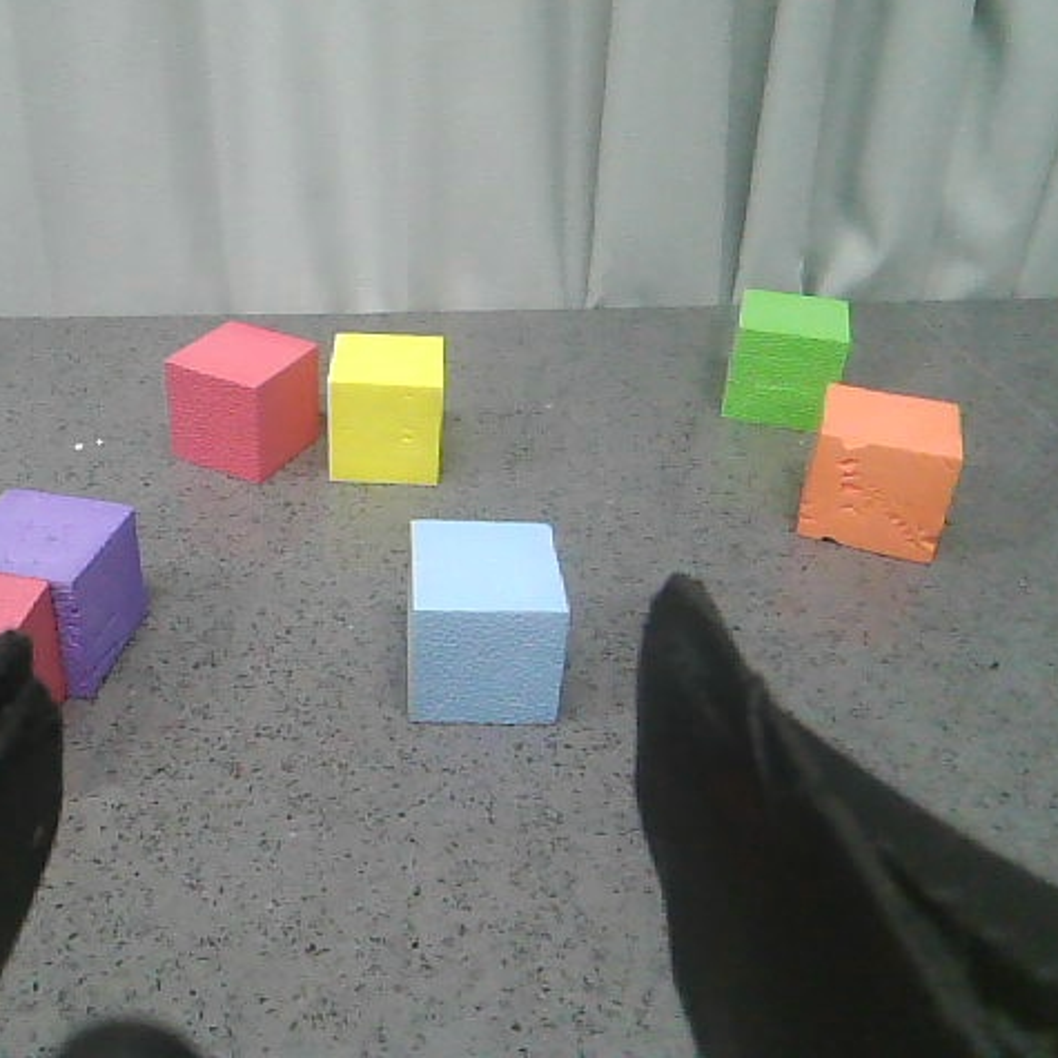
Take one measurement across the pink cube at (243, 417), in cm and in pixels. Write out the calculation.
Physical span ≈ 9.0 cm
Edge pixels: (240, 323), (245, 477)
Span in pixels = √((245 − 240)² + (477 − 323)²) = 154 px
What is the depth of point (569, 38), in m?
0.701
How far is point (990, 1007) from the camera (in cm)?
6.7
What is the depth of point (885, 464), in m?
0.520
